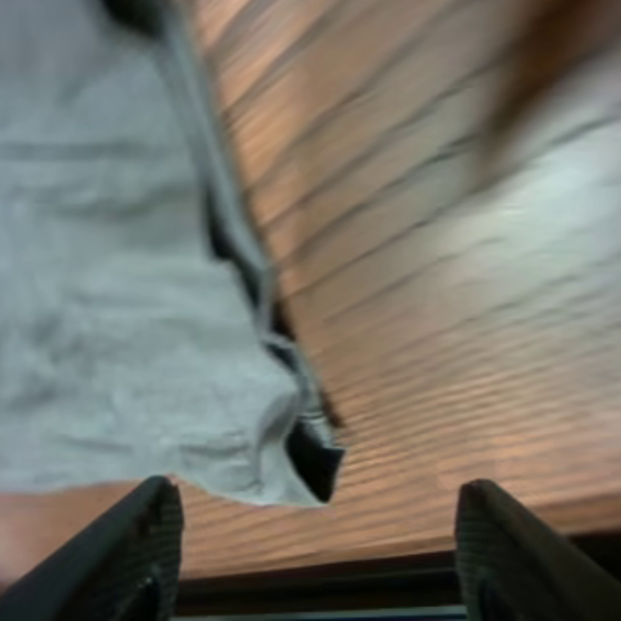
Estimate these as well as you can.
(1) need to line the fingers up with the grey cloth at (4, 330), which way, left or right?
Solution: Left.
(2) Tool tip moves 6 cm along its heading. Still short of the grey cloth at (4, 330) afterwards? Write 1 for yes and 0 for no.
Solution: 1
